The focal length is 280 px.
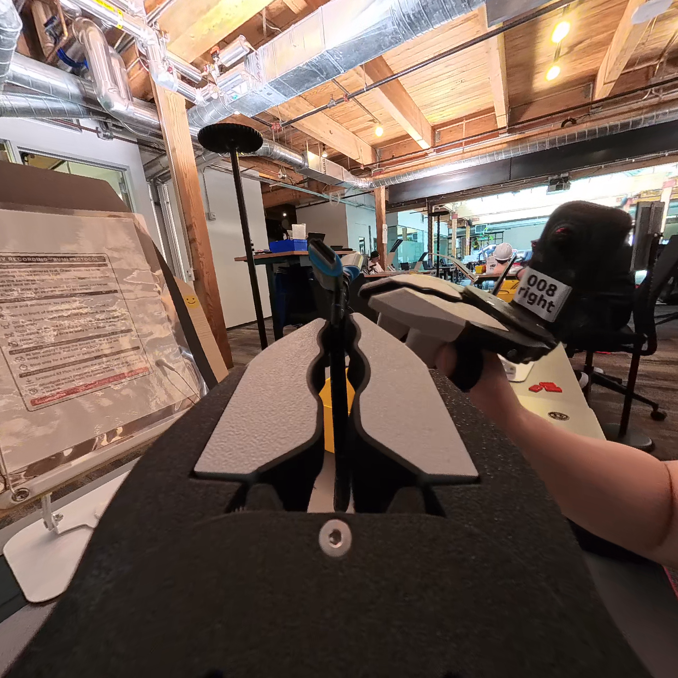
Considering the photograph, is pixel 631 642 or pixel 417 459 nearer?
pixel 417 459

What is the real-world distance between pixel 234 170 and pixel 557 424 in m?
2.185

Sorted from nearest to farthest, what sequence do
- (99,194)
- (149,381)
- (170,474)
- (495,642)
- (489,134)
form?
(495,642), (170,474), (149,381), (99,194), (489,134)

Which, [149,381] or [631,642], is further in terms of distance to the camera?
[149,381]

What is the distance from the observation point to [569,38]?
334.2 centimetres

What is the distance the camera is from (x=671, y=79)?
362.5 centimetres

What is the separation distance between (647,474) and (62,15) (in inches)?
156.95

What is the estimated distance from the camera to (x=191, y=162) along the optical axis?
2.749 m

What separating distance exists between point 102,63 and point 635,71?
6.484 meters

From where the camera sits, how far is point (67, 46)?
2.406 meters

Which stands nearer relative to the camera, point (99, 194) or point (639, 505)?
point (639, 505)

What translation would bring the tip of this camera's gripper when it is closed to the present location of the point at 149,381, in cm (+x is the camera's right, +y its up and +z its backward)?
(-26.3, -6.8, -25.4)

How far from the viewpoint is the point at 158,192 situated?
4203 mm

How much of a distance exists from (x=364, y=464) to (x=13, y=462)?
0.403 m

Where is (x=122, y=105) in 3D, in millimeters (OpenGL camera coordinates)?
(-1846, 1994, -2428)

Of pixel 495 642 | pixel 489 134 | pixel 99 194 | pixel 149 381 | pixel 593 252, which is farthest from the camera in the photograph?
pixel 489 134

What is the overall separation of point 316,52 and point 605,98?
176.32 inches

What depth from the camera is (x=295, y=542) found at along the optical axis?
0.049m

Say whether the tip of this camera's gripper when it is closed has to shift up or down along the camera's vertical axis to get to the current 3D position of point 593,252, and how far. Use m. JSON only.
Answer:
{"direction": "up", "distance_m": 0.047}

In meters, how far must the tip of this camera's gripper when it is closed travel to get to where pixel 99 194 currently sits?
0.542

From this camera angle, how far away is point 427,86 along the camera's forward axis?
409.6 centimetres

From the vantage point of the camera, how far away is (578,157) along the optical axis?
4800 mm

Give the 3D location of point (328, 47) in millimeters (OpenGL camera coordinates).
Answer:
(-80, 2160, -2108)

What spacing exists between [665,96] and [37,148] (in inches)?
293.43

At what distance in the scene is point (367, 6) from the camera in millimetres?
1890

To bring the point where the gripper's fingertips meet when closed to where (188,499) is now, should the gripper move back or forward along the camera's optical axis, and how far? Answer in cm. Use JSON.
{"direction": "back", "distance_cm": 8.6}

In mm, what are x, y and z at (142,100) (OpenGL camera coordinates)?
(-1926, 2330, -2783)
